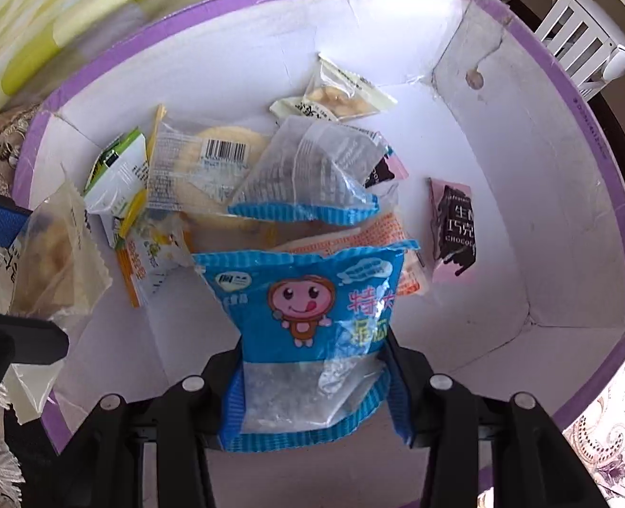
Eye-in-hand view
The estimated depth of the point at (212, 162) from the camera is 6 in.
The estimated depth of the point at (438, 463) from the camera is 2 in.
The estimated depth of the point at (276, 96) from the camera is 8 in.
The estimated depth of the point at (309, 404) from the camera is 3 in.
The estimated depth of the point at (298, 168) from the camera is 6 in.
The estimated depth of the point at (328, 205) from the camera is 6 in.
